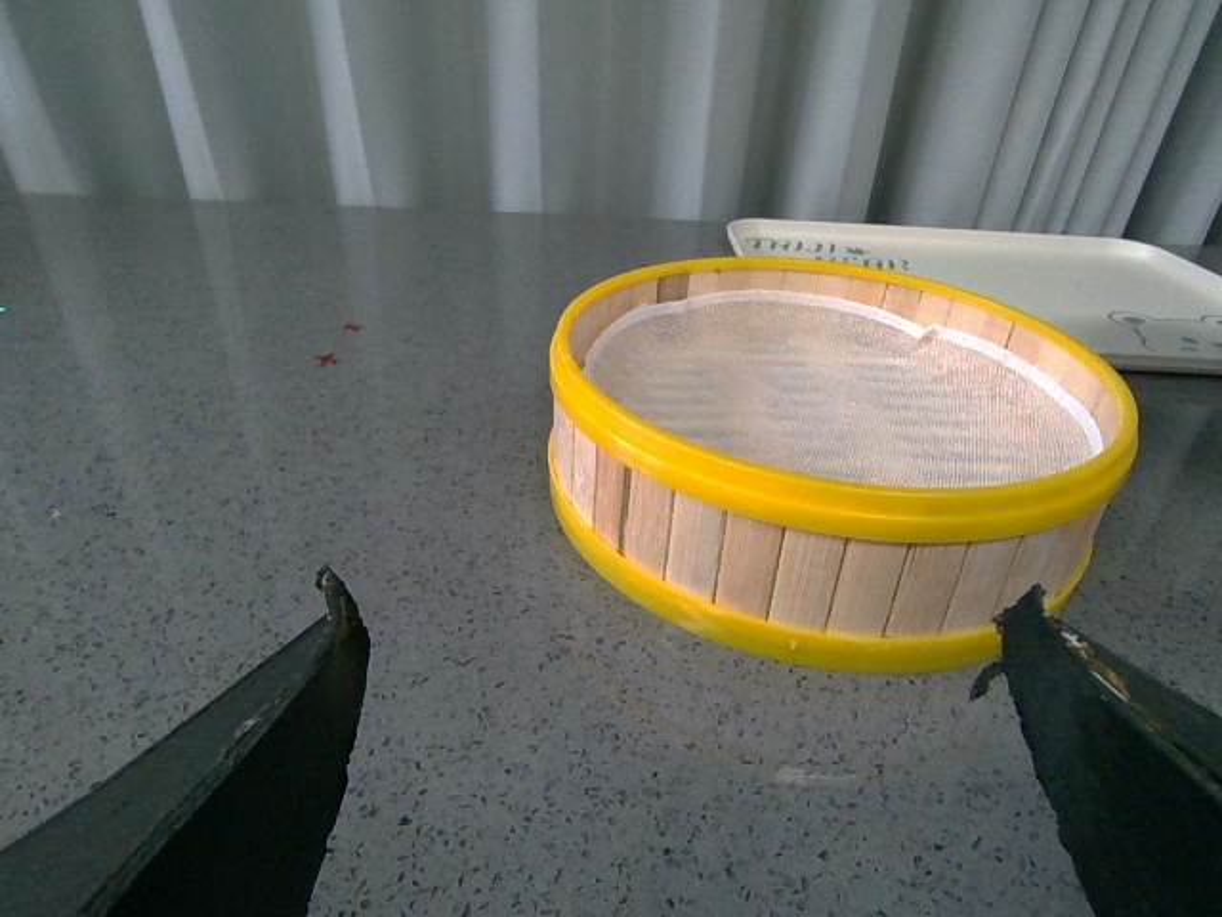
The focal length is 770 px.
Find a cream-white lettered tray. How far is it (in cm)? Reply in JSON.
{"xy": [1138, 304], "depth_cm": 57.4}
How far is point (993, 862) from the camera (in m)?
0.186
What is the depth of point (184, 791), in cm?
6.5
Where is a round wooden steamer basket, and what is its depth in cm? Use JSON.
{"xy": [783, 564], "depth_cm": 22.3}
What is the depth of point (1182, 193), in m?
0.712
